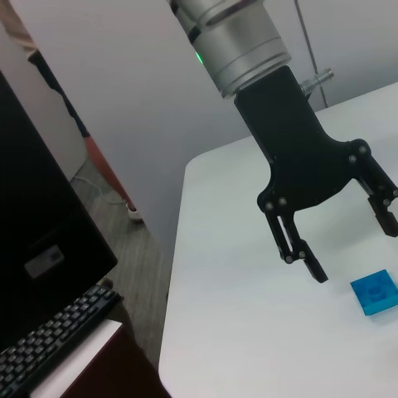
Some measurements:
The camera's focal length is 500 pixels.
> Distance of the blue block at pixel (x=376, y=294) from the lens (cm)? A rough figure will do.
It's 39 cm away.
> Quick one: is the blue block at pixel (x=376, y=294) under 1.4 cm wide?
No.
